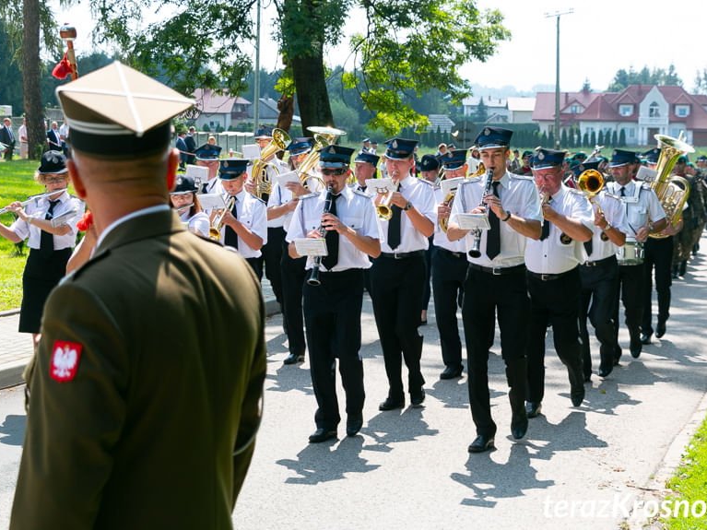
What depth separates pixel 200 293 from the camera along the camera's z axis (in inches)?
89.7

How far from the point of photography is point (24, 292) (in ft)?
26.6

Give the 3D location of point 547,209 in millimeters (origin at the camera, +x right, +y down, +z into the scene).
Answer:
(1573, -447, 7842)

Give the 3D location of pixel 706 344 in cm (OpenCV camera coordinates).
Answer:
(426, 96, 1171)

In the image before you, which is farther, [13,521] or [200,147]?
[200,147]

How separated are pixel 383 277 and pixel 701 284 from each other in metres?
10.3

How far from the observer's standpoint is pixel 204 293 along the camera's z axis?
2.30m

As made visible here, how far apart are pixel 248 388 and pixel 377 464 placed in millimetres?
4364

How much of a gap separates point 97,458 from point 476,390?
17.4 feet

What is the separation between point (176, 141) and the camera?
19.6 metres

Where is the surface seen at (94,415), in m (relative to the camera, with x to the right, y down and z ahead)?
(-0.55, 0.32, 2.06)

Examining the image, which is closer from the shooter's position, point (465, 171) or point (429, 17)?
point (465, 171)

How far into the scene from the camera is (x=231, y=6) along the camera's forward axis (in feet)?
72.7

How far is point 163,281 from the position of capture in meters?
2.20

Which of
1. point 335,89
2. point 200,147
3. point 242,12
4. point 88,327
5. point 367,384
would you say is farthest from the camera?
point 335,89

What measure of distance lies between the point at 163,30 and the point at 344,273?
1545 centimetres

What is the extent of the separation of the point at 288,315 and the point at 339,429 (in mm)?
2587

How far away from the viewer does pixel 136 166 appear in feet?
7.42

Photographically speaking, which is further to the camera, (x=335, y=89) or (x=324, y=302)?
(x=335, y=89)

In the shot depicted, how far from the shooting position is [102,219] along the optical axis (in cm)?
229

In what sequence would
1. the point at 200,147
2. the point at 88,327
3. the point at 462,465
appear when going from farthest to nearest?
1. the point at 200,147
2. the point at 462,465
3. the point at 88,327

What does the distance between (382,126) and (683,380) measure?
61.1 feet

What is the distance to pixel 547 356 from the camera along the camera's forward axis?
11.0 meters
